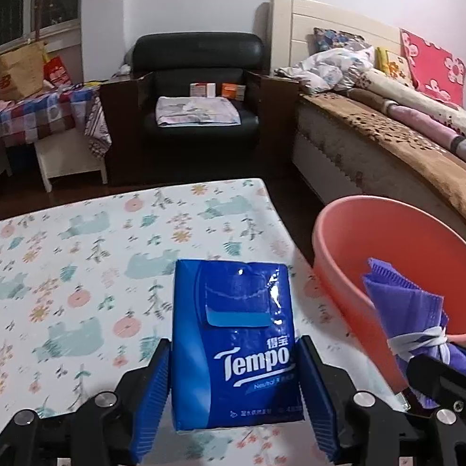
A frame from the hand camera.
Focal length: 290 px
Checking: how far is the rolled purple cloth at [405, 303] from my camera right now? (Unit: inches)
5.4 in
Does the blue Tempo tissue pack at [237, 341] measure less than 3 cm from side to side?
nope
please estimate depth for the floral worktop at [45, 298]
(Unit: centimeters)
23.7 cm
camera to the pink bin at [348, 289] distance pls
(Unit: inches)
8.6 in
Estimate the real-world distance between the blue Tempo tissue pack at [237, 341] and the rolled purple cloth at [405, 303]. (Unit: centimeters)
9.4 cm
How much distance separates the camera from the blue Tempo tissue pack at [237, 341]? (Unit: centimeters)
11.2 cm
